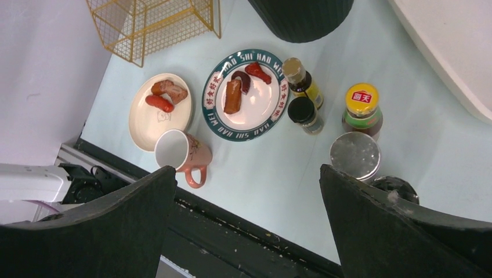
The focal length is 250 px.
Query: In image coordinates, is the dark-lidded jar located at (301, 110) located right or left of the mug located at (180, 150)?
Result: right
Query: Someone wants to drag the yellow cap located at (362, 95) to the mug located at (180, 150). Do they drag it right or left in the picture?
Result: left
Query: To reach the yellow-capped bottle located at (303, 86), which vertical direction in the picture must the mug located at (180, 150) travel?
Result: up
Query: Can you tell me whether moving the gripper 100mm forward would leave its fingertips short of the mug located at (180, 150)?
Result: yes
